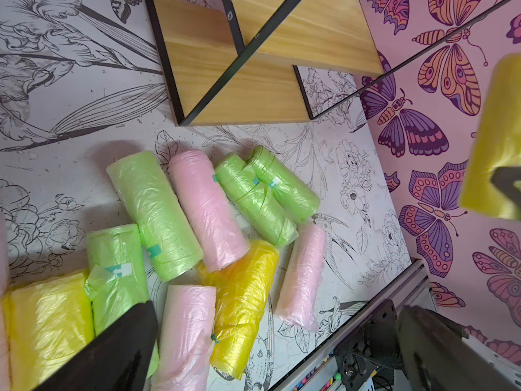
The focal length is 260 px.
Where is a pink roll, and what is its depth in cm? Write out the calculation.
Pixel: (210, 214)
Edge pixels: (180, 153), (231, 263)
Apparent size = √((231 - 180)² + (263 - 153)²) = 121 px
Real size ≈ 13.6 cm
Distance from the camera = focal length · real size / apparent size = 260 · 13.6 / 121 = 29.2 cm
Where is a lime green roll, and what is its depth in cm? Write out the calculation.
Pixel: (295, 195)
Edge pixels: (253, 149), (312, 215)
Apparent size = √((312 - 253)² + (215 - 149)²) = 89 px
Real size ≈ 13.7 cm
Distance from the camera = focal length · real size / apparent size = 260 · 13.7 / 89 = 40.0 cm
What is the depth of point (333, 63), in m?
0.32
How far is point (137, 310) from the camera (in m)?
0.09
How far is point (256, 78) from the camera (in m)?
0.47
